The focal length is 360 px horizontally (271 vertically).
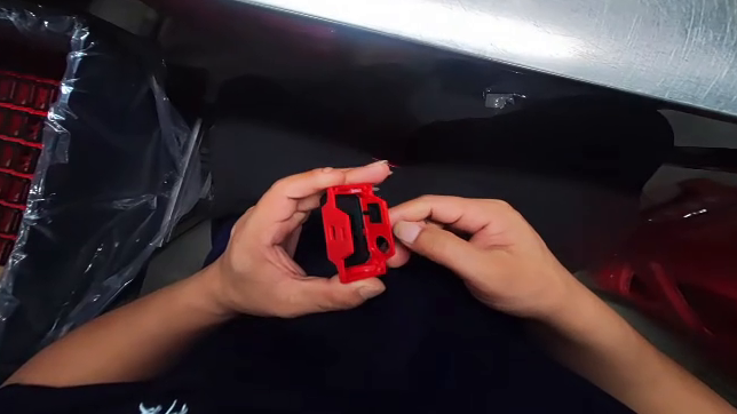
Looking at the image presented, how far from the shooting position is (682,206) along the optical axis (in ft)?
3.386

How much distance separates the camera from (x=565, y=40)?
20.3 centimetres

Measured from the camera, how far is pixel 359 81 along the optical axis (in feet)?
2.309

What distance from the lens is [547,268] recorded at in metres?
0.231

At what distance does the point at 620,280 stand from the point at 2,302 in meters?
1.179

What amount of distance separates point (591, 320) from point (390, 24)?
0.248m

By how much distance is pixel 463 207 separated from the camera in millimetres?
234

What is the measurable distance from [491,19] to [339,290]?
0.218 m

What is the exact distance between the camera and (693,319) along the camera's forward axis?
3.261 ft

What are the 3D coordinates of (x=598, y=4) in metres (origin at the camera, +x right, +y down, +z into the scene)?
(0.133, -0.153, 0.196)

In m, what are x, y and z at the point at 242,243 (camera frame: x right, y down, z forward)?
(-0.071, 0.027, 0.209)

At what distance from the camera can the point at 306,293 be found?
0.693 ft

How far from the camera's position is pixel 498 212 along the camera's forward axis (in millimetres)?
233

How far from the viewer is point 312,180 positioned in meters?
0.195

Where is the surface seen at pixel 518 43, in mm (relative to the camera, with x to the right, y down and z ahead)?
(89, -127, 202)

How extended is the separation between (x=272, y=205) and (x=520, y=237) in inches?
5.47

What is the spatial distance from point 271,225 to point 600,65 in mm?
225
